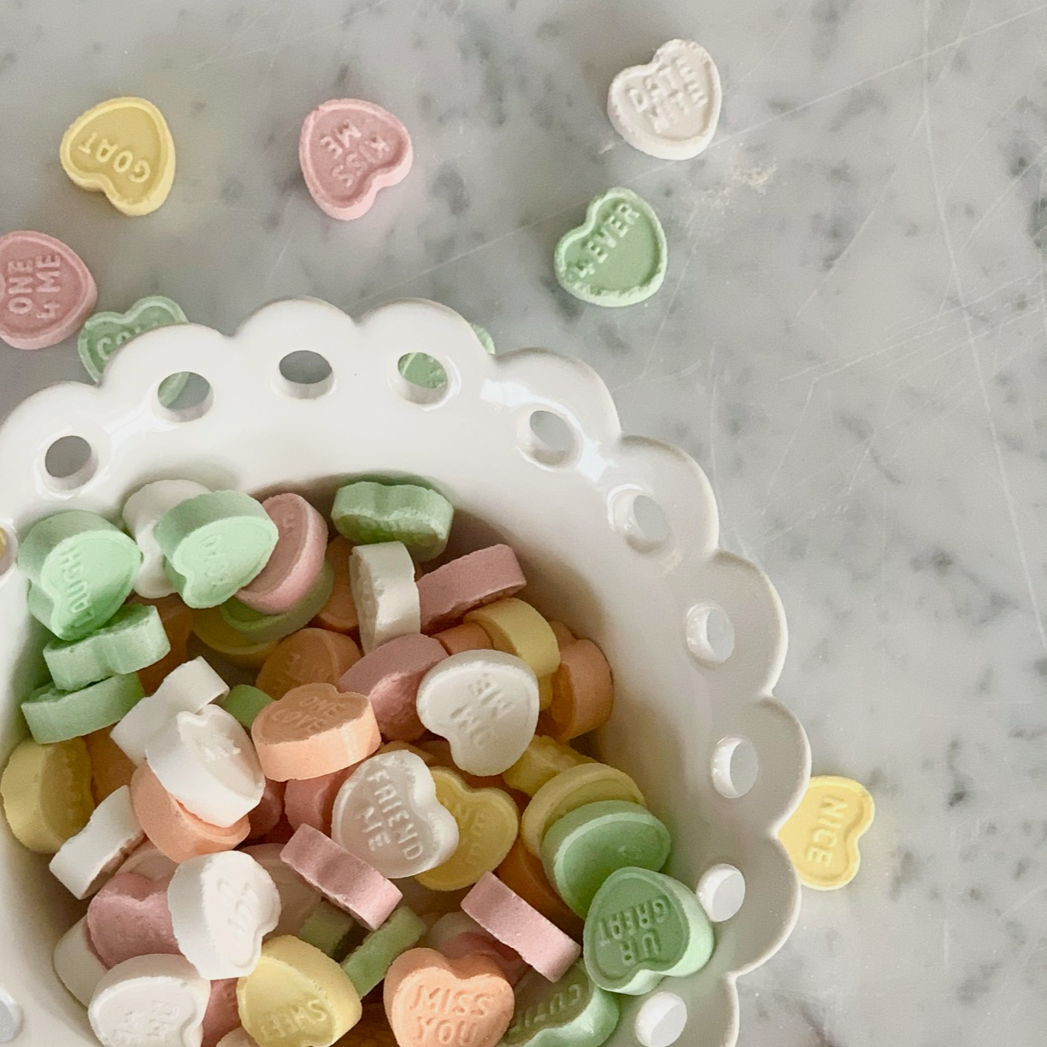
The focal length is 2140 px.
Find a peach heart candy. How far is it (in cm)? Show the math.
Pixel: (447, 1008)
Endpoints: (385, 983), (503, 1032)
Size in pixels = √((503 - 385)² + (1032 - 983)²) = 128 px
Real size ≈ 1.6 cm
Distance from the camera = focal length · real size / size in pixels = 2140 · 1.6 / 128 = 26.8 cm
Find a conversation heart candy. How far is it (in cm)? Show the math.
Pixel: (393, 816)
Endpoints: (352, 771), (437, 864)
Size in pixels = √((437 - 352)² + (864 - 771)²) = 126 px
Real size ≈ 1.6 cm
Distance from the camera = focal length · real size / size in pixels = 2140 · 1.6 / 126 = 27.2 cm
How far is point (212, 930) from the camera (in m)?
0.264
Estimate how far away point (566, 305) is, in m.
0.307
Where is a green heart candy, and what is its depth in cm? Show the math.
Pixel: (643, 932)
Endpoints: (582, 951), (702, 911)
Size in pixels = √((702 - 582)² + (951 - 911)²) = 126 px
Real size ≈ 1.6 cm
Distance from the camera = focal length · real size / size in pixels = 2140 · 1.6 / 126 = 27.2 cm
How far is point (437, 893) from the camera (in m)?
0.293
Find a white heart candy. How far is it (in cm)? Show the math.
Pixel: (482, 708)
Endpoints: (459, 652), (507, 769)
Size in pixels = √((507 - 459)² + (769 - 652)²) = 126 px
Real size ≈ 1.7 cm
Distance from the camera = focal length · real size / size in pixels = 2140 · 1.7 / 126 = 28.9 cm
